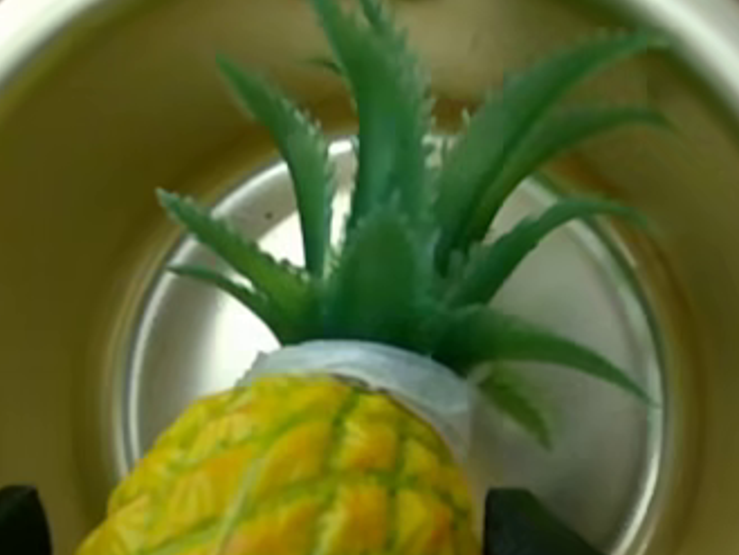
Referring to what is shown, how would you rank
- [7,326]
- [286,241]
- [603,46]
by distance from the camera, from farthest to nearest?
[286,241]
[7,326]
[603,46]

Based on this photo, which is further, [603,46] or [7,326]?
[7,326]

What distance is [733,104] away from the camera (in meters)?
0.124

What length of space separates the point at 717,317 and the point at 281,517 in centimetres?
10.1

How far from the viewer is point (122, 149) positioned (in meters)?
0.173

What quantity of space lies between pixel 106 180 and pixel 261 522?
0.344ft

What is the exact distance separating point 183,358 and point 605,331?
9.3 cm

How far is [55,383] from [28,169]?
0.159 feet

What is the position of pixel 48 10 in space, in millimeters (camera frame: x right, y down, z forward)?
(-53, -44, 144)

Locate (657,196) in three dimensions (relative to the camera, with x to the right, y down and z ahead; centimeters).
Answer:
(5.4, -1.5, 16.5)

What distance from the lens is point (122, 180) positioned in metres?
0.180

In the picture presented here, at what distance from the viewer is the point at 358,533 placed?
0.094m

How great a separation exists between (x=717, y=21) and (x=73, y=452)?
0.483ft

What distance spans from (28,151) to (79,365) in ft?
0.176

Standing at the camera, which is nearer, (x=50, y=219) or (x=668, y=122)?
(x=668, y=122)

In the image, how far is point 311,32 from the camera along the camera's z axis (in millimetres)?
165

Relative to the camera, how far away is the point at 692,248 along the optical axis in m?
0.162

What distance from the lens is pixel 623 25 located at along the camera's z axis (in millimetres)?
133

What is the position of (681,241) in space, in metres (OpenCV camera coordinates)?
(0.059, -0.007, 0.165)

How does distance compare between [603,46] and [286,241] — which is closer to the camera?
[603,46]

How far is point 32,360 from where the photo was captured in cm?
17.5

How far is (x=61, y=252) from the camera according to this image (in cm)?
17.6

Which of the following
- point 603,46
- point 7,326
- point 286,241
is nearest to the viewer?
point 603,46
